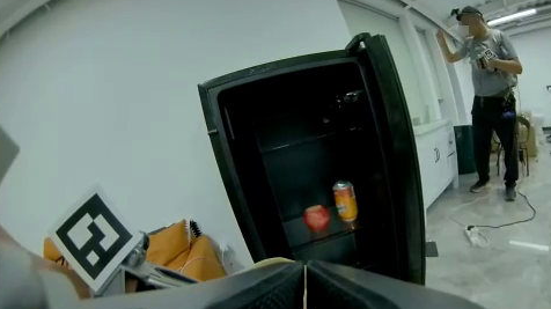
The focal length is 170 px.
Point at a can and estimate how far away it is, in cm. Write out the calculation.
Position in the image: (343, 190)
Endpoints: (341, 181), (349, 221)
Size in the image = √((349 - 341)² + (221 - 181)²) = 41 px
Actual size ≈ 12.8 cm
Depth = focal length · actual size / size in the image = 170 · 12.8 / 41 = 53.1 cm
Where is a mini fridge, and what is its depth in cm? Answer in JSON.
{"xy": [296, 126], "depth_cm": 63.4}
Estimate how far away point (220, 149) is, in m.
0.333
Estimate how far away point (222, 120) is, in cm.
32.8
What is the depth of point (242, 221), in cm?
35.7
